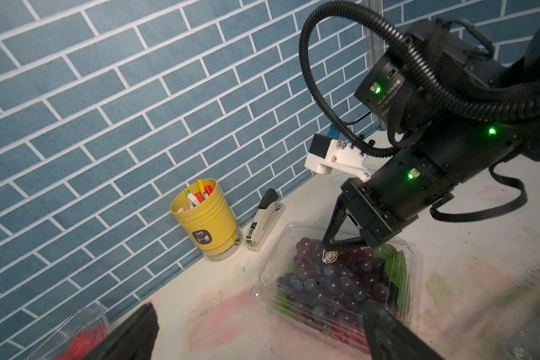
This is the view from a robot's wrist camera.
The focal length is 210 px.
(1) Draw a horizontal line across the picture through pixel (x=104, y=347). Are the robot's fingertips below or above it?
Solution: above
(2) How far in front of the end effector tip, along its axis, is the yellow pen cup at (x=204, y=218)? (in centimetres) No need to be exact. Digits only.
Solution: 30
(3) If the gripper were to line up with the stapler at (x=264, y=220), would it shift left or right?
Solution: right
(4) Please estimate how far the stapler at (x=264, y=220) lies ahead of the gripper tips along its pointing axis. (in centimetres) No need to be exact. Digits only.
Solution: 35
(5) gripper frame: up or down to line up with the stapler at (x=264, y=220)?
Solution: down
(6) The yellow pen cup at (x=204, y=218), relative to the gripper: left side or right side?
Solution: left
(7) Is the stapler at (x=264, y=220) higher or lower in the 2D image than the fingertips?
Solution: higher
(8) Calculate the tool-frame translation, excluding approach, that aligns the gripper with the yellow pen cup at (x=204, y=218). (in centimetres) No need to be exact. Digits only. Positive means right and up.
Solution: (-11, -16)
